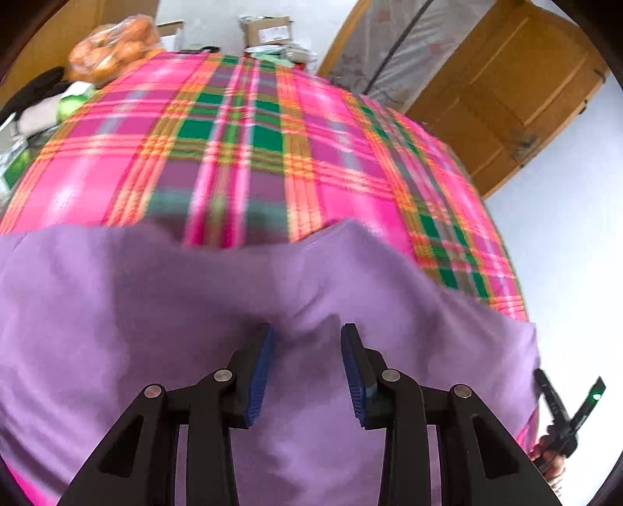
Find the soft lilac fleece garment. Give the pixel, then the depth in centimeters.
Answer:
(156, 311), 10.3 centimeters

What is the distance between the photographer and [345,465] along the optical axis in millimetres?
104

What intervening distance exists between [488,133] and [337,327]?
4.504ft

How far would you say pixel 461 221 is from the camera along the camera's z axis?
31.9cm

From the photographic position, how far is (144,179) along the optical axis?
0.148 meters

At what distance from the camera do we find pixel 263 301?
127 mm

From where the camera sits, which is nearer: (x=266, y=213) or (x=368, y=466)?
(x=368, y=466)

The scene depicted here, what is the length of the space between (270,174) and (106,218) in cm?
14.2

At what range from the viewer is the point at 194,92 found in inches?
8.73

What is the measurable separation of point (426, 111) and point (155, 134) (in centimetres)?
177.9

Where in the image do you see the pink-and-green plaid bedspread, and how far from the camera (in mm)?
[241,148], 200 mm

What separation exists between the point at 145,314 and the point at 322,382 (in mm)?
101

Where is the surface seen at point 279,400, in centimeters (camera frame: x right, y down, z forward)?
(-1.6, 6.8, 10.9)

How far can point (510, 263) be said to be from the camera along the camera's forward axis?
0.358 m

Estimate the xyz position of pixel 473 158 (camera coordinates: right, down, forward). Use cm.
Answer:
(86.8, -58.3, 96.5)

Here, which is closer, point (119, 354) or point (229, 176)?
point (119, 354)

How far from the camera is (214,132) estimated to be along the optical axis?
19.8 cm

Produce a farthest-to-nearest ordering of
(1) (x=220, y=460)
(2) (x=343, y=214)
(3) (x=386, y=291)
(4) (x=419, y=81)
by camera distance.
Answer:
(4) (x=419, y=81) > (2) (x=343, y=214) > (3) (x=386, y=291) > (1) (x=220, y=460)

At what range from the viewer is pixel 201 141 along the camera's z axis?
187 millimetres
